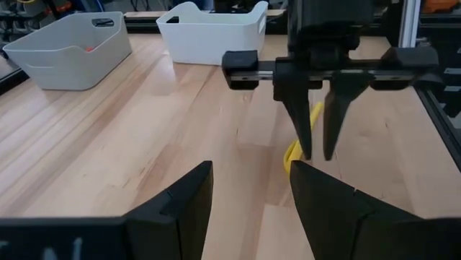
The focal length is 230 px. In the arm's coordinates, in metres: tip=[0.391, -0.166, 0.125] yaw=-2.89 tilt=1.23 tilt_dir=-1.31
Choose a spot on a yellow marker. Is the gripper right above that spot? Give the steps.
Yellow marker: at (294, 153)
Going straight down, the gripper lands: below the picture
Error right in the picture ≈ 0.059 m
Error up in the picture ≈ 0.122 m
Picture right, in the arm's axes = (cos(yaw), sin(yaw)) = (cos(-2.89), sin(-2.89)) = (-0.969, -0.249)
Picture up, in the arm's axes = (-sin(yaw), cos(yaw)) = (0.249, -0.969)
Move = error right · picture right + error up · picture up = 0.059 · (-0.969, -0.249) + 0.122 · (0.249, -0.969) = (-0.027, -0.133) m
Target = tip + move = (0.391, -0.166) + (-0.027, -0.133) = (0.364, -0.299) m
Length of the move = √((-0.027)² + (-0.133)²) = 0.136 m
Lined up (within 0.02 m)? 0.136 ≥ 0.02, so no
